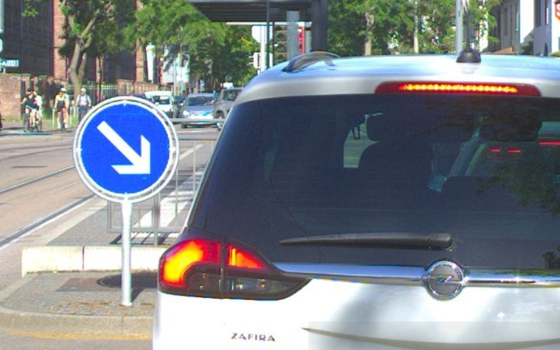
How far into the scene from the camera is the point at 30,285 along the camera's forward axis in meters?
18.5

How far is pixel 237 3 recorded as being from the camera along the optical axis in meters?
32.8

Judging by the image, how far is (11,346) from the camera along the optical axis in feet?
47.3

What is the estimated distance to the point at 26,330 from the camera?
14821 mm

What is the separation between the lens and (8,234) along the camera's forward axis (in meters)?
25.1
